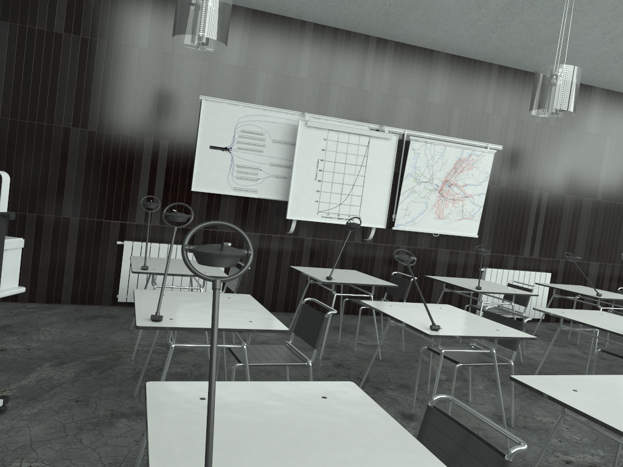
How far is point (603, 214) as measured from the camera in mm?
7518

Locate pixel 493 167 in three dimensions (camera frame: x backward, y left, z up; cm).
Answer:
(-687, -231, 84)

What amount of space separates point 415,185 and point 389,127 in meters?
0.75

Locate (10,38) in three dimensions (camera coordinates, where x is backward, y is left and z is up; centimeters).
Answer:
(-506, 283, 183)

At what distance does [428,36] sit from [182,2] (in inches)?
142

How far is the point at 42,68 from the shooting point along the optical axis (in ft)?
16.9

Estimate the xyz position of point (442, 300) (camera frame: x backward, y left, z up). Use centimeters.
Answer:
(-682, -166, -85)

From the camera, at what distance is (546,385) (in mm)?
2113

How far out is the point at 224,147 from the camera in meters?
5.72

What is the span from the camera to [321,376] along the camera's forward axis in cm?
403

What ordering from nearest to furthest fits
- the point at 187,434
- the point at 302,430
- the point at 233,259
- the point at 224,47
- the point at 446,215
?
1. the point at 233,259
2. the point at 187,434
3. the point at 302,430
4. the point at 224,47
5. the point at 446,215

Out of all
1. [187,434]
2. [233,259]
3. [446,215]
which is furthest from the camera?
[446,215]

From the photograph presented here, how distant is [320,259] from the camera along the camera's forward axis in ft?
20.4

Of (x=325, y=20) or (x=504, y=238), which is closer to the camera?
(x=325, y=20)

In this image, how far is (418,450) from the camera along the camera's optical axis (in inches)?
55.5

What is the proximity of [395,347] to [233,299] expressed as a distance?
2.42 m

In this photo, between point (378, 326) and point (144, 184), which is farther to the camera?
point (378, 326)

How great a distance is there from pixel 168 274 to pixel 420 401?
1.99 meters

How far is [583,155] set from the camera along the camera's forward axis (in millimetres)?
7313

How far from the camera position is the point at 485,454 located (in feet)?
4.78

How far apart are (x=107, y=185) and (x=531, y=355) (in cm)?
458

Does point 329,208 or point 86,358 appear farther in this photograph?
point 329,208

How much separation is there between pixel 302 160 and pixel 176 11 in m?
2.50
